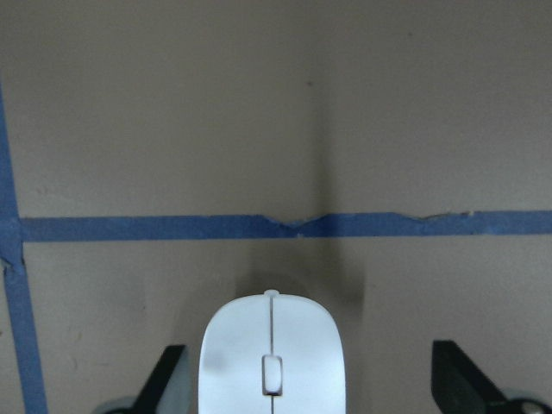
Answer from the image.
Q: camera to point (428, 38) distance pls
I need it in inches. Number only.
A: 5.8
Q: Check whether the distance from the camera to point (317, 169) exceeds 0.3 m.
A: no
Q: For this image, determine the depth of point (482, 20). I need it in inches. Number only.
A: 5.8
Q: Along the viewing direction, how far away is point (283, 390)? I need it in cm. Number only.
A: 15.0
